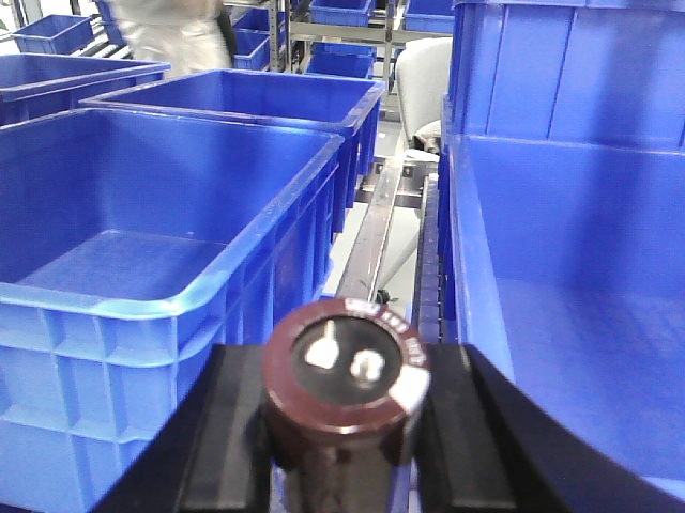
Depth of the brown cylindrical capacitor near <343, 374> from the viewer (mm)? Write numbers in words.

Eighty-seven millimetres

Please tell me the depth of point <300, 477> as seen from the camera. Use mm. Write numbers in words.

Eighty-seven millimetres

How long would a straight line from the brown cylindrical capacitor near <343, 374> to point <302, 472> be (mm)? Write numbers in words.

Seventeen millimetres

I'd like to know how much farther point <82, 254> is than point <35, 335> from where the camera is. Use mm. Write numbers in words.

Three hundred eighty-three millimetres

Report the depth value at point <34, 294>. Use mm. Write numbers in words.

Two hundred thirty-five millimetres

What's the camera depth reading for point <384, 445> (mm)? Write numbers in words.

Eighty-two millimetres

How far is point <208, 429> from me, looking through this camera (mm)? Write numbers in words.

Eighty-five millimetres

